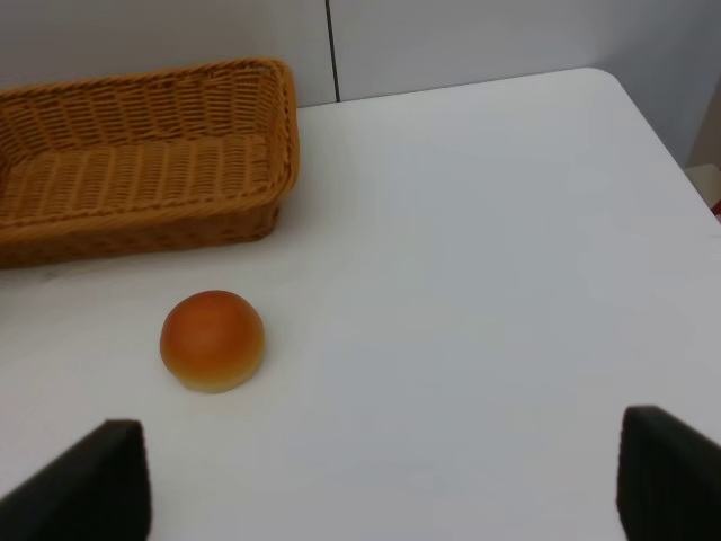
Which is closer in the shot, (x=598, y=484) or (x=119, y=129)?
(x=598, y=484)

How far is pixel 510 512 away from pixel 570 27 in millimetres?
452

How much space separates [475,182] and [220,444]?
0.298m

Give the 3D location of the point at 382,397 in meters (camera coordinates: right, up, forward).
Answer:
(0.015, -0.078, 0.435)

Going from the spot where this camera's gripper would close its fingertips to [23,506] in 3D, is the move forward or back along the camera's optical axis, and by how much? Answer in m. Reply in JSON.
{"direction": "back", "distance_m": 0.032}

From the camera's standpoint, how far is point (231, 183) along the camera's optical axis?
57.9cm

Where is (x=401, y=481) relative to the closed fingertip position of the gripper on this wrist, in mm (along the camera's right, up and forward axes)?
(20, -89, 276)

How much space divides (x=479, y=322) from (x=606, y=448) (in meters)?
0.115

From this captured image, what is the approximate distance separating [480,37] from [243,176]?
0.252m

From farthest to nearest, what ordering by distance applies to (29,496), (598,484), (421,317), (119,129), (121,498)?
1. (119,129)
2. (421,317)
3. (598,484)
4. (121,498)
5. (29,496)

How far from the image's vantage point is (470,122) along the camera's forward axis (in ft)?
2.055

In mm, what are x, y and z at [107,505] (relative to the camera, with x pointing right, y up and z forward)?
(-40, -37, 109)

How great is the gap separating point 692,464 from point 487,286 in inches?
15.44

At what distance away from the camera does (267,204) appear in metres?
0.486

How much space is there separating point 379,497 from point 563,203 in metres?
0.283

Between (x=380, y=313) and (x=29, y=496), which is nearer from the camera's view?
(x=29, y=496)

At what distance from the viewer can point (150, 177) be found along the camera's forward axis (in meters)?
0.595

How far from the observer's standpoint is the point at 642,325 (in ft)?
1.494

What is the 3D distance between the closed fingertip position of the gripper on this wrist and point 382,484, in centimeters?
29.1

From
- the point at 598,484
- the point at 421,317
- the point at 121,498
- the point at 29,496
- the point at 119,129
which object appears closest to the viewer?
the point at 29,496

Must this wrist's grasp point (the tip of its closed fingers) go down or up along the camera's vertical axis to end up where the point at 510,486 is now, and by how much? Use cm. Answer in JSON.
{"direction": "down", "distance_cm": 8.9}

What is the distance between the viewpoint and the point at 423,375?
17.44 inches

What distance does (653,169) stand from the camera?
1.836 feet

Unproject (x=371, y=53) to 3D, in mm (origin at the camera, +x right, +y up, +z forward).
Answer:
(11, 204, 626)

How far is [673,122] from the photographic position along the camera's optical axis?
73.1cm

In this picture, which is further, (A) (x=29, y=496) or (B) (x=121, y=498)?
(B) (x=121, y=498)

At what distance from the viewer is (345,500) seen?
0.391m
